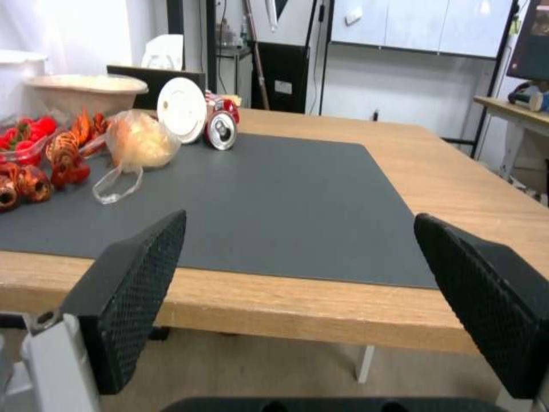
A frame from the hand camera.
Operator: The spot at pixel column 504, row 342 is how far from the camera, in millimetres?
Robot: 77 mm.
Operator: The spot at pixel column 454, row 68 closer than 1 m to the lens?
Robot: No.
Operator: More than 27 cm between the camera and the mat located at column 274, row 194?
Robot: Yes.
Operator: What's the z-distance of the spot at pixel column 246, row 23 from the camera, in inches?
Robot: 100.3 in.
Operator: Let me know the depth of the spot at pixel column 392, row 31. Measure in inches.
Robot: 92.3 in.
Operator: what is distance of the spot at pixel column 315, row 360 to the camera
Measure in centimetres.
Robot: 111.9 cm.
